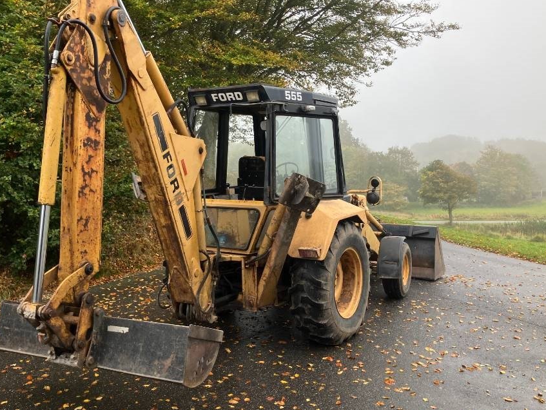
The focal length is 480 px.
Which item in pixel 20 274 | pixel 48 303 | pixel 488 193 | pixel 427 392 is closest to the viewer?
pixel 48 303

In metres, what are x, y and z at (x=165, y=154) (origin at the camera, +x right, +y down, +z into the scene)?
(-0.81, -0.38, 3.60)

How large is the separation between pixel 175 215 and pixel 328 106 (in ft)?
8.76

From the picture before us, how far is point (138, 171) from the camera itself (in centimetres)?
355

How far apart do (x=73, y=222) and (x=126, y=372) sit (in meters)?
1.05

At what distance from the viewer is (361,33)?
15.6 metres

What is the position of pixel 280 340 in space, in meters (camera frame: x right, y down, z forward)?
(0.08, 1.46, 5.25)

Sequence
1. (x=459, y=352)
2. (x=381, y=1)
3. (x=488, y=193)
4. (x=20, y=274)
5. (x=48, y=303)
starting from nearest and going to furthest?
(x=48, y=303) < (x=459, y=352) < (x=20, y=274) < (x=381, y=1) < (x=488, y=193)

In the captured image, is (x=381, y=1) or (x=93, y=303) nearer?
(x=93, y=303)

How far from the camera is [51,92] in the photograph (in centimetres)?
288

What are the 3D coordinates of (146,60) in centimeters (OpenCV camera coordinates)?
(-93, -106, 348)

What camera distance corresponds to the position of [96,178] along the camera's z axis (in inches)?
125

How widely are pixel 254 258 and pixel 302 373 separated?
114 cm

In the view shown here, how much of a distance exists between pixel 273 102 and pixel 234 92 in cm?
44

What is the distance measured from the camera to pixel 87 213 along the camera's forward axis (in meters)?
3.15

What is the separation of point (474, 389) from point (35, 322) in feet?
11.7

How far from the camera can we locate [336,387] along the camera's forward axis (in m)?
4.18

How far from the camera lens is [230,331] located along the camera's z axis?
5.54 m

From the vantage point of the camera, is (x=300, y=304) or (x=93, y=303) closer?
(x=93, y=303)

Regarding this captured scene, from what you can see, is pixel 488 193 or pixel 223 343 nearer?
pixel 223 343

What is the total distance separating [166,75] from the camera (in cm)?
1069

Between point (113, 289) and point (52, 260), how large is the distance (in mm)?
1046

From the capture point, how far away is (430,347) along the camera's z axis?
523cm
